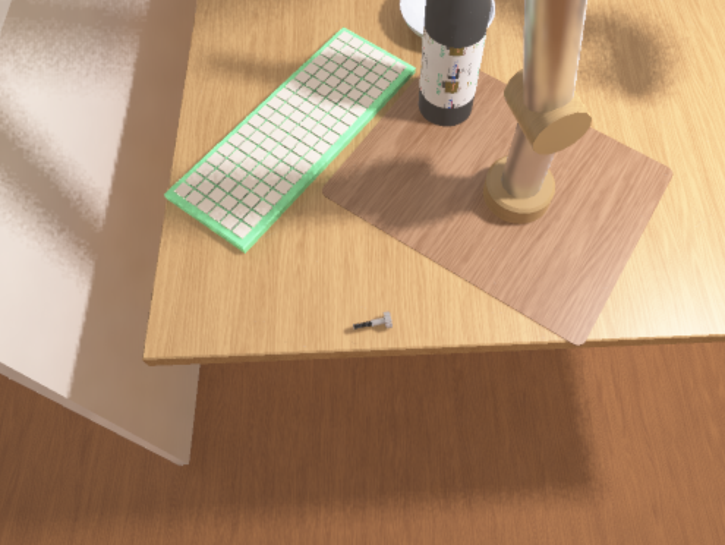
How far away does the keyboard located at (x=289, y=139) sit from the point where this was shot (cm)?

83.8 cm.

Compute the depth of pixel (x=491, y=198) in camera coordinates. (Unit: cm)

77.8 cm.

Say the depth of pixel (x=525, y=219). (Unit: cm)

77.7 cm.

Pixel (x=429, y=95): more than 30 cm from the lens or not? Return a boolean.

True

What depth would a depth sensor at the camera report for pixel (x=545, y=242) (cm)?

78.1 cm.

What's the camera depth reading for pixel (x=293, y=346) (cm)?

74.1 cm.

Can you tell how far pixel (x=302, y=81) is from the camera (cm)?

87.8 cm.

